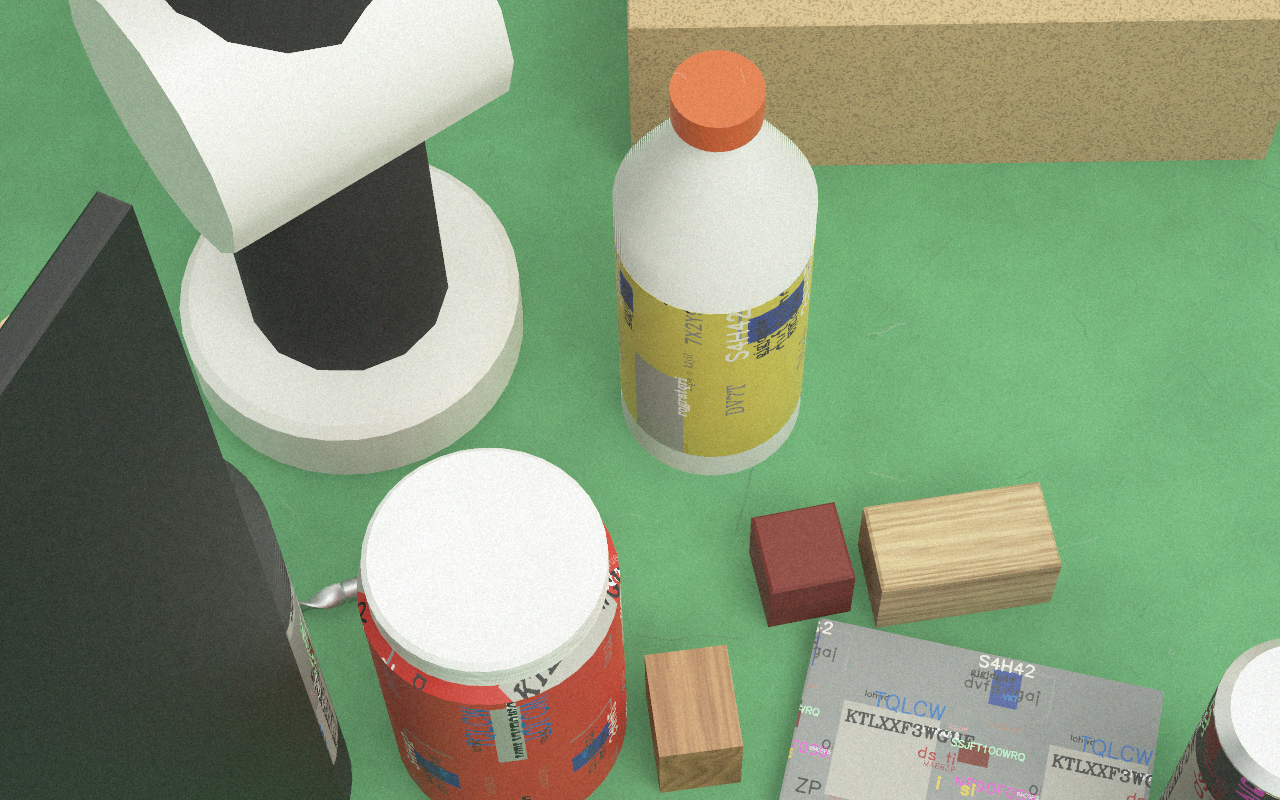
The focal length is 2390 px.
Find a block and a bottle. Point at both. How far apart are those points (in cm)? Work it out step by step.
Block: pixel (958, 554), depth ≈ 84.3 cm
Bottle: pixel (713, 273), depth ≈ 77.7 cm
Difference across the image ≈ 13.1 cm
Depth difference = 84.3 − 77.7 = 6.6 cm
Distance = √(difference across the image² + depth difference²) = √(13.1² + 6.6²) = 14.7 cm
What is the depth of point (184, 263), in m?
0.95
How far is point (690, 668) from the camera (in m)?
0.82
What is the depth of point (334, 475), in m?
0.90
